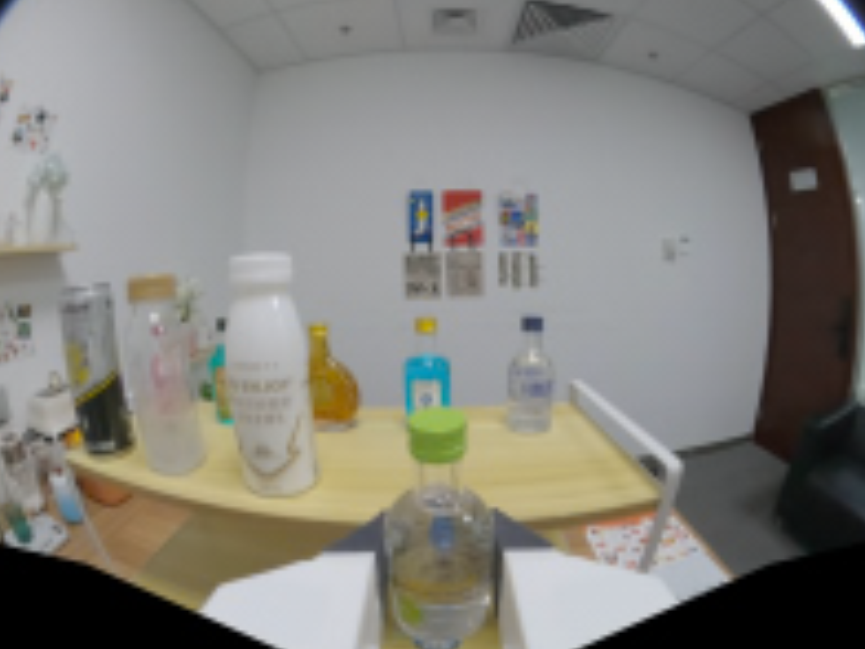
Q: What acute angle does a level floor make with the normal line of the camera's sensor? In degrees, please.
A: 9 degrees.
